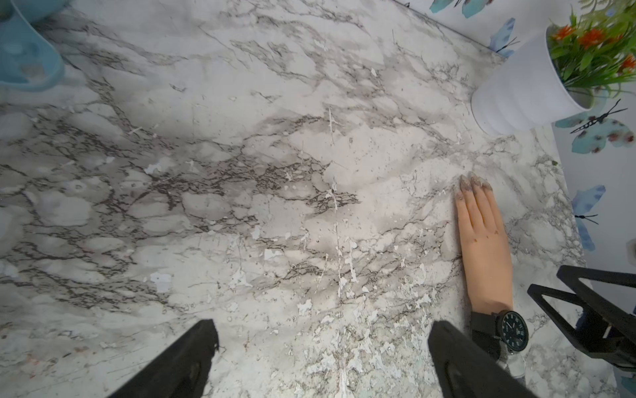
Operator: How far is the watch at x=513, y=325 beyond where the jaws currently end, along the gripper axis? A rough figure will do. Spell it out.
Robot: Eleven centimetres.
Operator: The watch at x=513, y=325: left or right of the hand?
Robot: Right.
